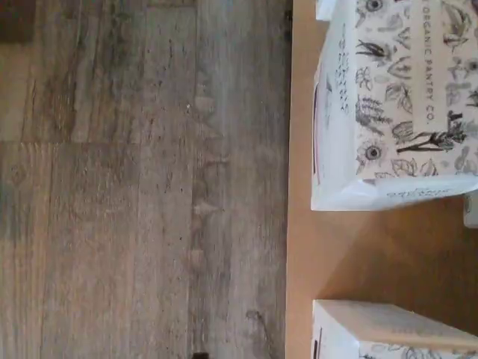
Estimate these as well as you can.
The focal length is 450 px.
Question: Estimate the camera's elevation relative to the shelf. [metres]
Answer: 0.385 meters

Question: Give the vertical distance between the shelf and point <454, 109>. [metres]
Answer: 0.188 meters

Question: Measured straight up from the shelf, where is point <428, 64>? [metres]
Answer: 0.186 meters

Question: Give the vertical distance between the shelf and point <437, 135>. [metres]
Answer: 0.188 meters

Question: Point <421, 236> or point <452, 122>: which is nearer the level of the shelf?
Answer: point <421, 236>

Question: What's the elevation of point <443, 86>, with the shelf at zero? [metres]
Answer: 0.187 meters

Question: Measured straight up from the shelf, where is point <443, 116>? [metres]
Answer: 0.188 meters

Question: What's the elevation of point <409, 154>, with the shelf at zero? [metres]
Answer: 0.187 meters

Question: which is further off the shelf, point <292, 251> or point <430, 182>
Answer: point <430, 182>

